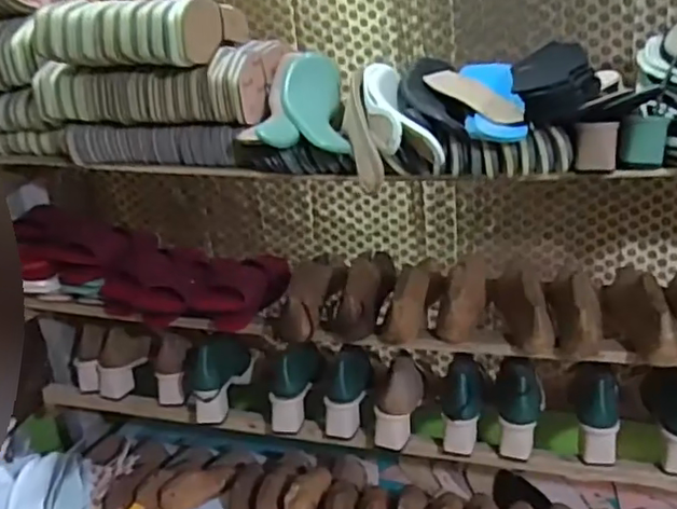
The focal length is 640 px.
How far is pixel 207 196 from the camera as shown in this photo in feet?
4.453

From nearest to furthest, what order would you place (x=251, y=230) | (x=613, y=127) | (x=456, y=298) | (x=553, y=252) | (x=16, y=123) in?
(x=613, y=127) < (x=456, y=298) < (x=16, y=123) < (x=553, y=252) < (x=251, y=230)

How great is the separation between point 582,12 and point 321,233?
62.0cm

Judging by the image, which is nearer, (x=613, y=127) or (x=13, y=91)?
(x=613, y=127)

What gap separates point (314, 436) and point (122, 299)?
1.288 ft

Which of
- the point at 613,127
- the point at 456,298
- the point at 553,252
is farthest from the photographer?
the point at 553,252

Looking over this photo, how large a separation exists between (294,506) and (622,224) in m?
0.744

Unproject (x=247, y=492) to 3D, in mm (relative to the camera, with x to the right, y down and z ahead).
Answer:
(-149, 390, 1049)

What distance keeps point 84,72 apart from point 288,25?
420mm

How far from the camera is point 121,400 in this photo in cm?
119.0

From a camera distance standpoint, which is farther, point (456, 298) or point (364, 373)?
point (364, 373)

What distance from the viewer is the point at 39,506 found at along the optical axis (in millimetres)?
952

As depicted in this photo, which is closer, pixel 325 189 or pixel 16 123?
pixel 16 123

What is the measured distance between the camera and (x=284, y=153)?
2.801 ft

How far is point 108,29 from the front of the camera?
2.772ft

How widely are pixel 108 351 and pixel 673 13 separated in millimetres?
1110

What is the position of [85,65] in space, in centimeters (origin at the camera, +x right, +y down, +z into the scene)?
(-34.8, -26.0, 87.9)

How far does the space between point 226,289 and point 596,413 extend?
1.893 feet

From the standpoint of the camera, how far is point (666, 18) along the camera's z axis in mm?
1011

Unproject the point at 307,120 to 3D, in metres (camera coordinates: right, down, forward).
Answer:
(-0.042, -0.185, 0.884)

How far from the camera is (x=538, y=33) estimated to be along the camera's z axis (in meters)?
1.074

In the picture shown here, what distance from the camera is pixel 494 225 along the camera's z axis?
121.0 centimetres

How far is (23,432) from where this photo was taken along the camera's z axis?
3.781 ft
